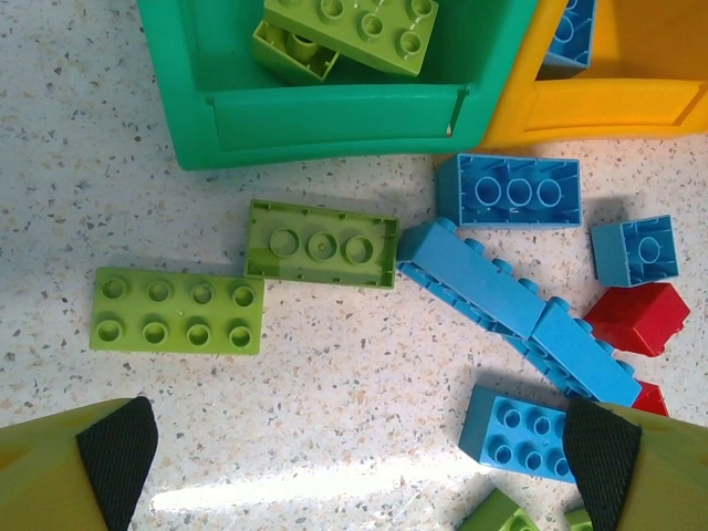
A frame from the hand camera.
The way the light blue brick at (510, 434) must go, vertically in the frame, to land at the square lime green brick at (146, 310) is up.
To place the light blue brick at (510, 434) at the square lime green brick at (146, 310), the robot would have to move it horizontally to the left in the image.
